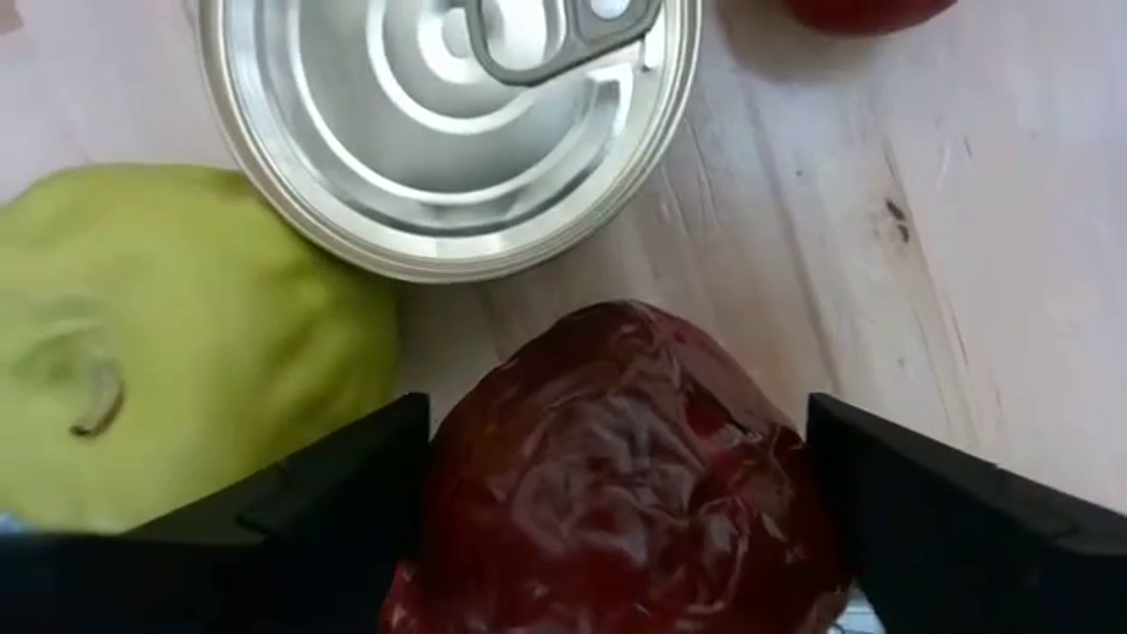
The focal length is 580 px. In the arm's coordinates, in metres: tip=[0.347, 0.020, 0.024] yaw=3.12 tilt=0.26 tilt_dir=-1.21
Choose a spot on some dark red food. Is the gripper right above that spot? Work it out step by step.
Dark red food: at (615, 476)
Spot straight below the gripper: (620, 416)
Offset right in the picture ≈ -0.001 m
Offset up in the picture ≈ 0.001 m
Picture right, in the arm's axes = (cos(yaw), sin(yaw)) = (cos(3.12), sin(3.12)) = (-1.000, 0.022)
Picture up, in the arm's axes = (-sin(yaw), cos(yaw)) = (-0.022, -1.000)
Move = offset right × picture right + offset up × picture up = -0.001 × (-1.000, 0.022) + 0.001 × (-0.022, -1.000) = (0.001, -0.001) m
New position = tip + move = (0.347, 0.020) + (0.001, -0.001) = (0.348, 0.019) m
Length of the move = √(0.001² + (-0.001)²) = 0.001 m
Lined up (within 0.02 m)? 0.001 < 0.02, so yes
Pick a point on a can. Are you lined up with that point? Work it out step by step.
Can: at (448, 122)
Spot straight below the gripper: (620, 416)
Offset right in the picture ≈ -0.031 m
Offset up in the picture ≈ 0.053 m
Picture right, in the arm's axes = (cos(yaw), sin(yaw)) = (cos(3.12), sin(3.12)) = (-1.000, 0.022)
Picture up, in the arm's axes = (-sin(yaw), cos(yaw)) = (-0.022, -1.000)
Move = offset right × picture right + offset up × picture up = -0.031 × (-1.000, 0.022) + 0.053 × (-0.022, -1.000) = (0.030, -0.054) m
New position = tip + move = (0.347, 0.020) + (0.030, -0.054) = (0.377, -0.034) m
Length of the move = √(0.030² + (-0.054)²) = 0.062 m
Lined up (within 0.02 m)? 0.062 ≥ 0.02, so no
